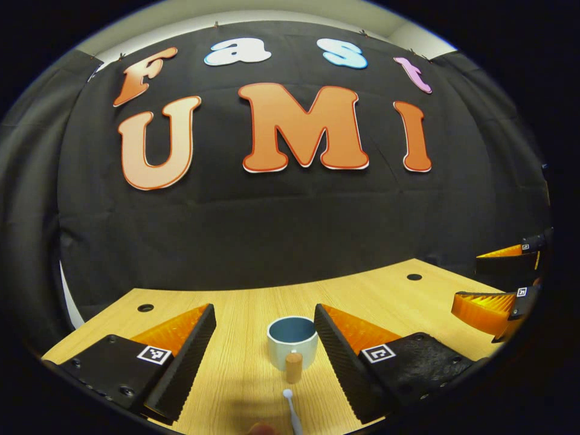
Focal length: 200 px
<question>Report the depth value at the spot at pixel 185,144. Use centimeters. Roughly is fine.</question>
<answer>Around 47 cm.</answer>
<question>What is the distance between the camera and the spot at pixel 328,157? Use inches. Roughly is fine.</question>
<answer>Roughly 21 in from the viewpoint.</answer>
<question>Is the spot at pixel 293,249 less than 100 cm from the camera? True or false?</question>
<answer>true</answer>
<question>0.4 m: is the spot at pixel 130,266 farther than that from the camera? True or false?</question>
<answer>true</answer>
